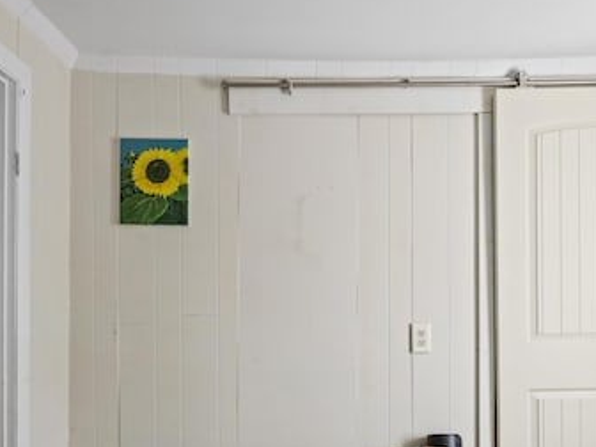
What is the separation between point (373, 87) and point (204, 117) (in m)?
0.76

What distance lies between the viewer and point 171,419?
2610 mm

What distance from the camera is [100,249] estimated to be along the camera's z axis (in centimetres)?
267

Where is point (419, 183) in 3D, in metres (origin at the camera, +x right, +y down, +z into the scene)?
(0.55, -0.17, 2.72)

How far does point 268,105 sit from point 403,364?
130 cm

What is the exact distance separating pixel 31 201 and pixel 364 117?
1433mm

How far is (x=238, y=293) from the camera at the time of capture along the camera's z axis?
2.67m

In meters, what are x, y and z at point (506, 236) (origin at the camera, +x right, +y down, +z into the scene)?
(0.92, 0.06, 2.63)

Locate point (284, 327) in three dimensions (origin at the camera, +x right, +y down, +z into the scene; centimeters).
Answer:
(-6, 47, 266)

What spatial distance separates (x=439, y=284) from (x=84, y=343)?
1596 mm

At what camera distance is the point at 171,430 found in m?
2.60

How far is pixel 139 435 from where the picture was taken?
260 cm

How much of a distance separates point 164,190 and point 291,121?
0.65 m

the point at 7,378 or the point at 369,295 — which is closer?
the point at 7,378

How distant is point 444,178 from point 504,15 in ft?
2.37

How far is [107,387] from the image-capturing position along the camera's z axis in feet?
8.57

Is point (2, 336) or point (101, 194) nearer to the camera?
point (2, 336)

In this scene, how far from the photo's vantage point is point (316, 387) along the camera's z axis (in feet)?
8.66

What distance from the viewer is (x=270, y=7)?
2236 mm

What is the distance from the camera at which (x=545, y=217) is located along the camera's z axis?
263 centimetres

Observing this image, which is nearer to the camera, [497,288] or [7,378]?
[7,378]
